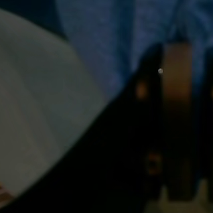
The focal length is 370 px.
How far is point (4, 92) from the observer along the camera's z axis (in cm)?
33.1

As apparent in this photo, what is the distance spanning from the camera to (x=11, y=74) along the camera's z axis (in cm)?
32.0

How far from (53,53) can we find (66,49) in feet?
0.058

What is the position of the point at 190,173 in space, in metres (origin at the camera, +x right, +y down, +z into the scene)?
(0.022, 0.017, 0.095)

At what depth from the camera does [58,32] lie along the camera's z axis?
9.89 inches

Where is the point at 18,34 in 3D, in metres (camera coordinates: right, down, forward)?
(-0.063, -0.055, 0.296)

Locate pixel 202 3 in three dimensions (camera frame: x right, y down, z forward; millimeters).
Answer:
(34, -37, 125)

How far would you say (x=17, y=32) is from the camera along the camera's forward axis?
0.296m

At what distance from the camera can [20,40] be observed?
0.298 meters

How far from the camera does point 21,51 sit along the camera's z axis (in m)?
0.304

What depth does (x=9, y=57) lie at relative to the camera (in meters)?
0.319

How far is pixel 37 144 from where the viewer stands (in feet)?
0.999

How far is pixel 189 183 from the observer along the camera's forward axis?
0.096m
